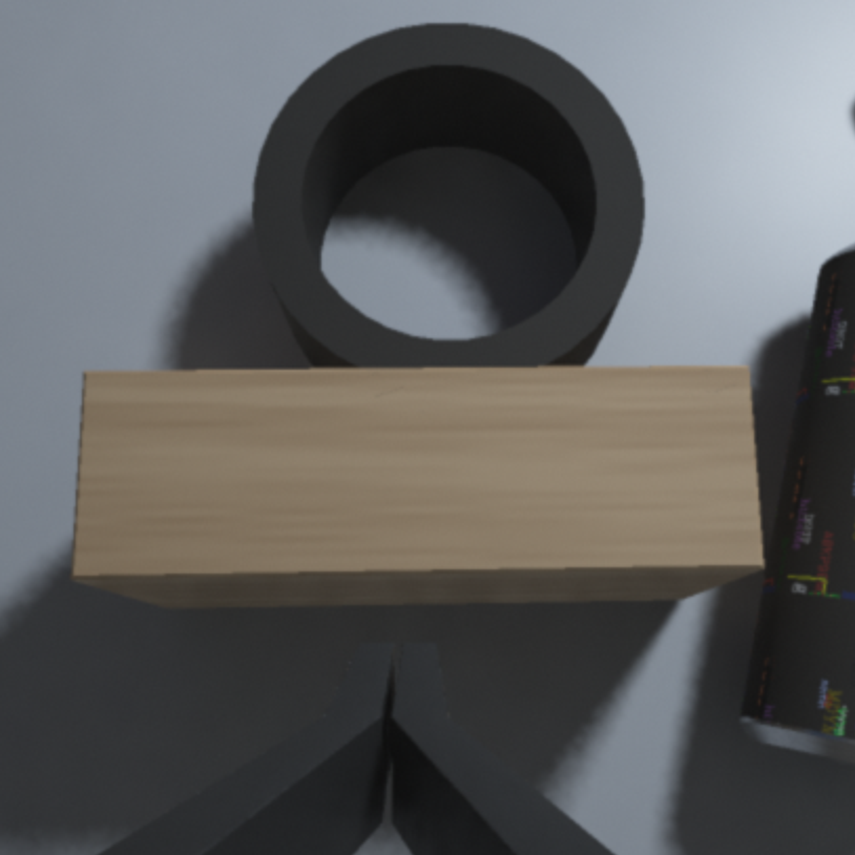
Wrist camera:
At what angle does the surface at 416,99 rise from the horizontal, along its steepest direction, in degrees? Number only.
90
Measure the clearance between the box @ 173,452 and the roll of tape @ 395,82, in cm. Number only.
0.5
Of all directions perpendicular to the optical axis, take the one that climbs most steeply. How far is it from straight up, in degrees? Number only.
77
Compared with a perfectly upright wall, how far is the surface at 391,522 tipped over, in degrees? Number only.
90
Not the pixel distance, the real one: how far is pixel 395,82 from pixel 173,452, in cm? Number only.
12.6
